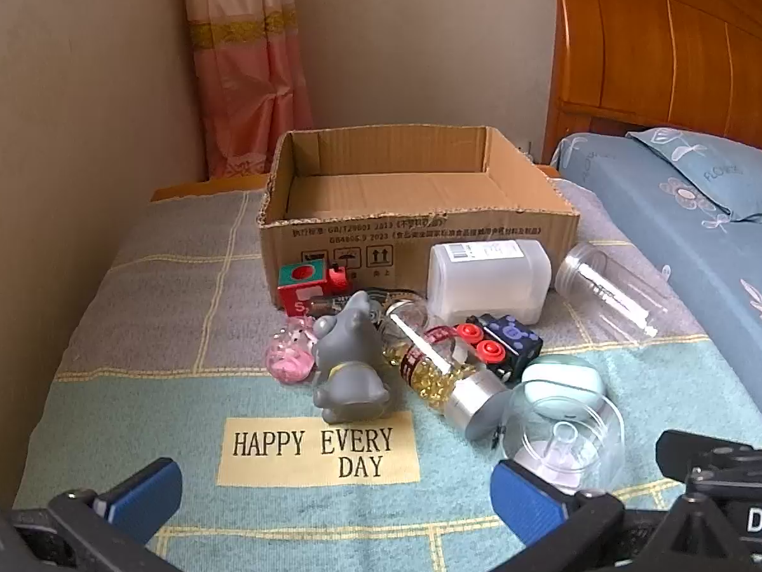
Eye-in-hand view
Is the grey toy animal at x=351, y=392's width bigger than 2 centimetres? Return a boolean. True
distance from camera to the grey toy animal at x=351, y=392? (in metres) Depth: 0.271 metres.
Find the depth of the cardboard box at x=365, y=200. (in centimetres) 48.6 centimetres or so.
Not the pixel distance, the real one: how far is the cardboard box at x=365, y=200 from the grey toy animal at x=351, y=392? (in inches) About 11.2 inches apart.
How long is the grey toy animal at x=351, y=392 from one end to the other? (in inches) Somewhere around 2.6 inches.
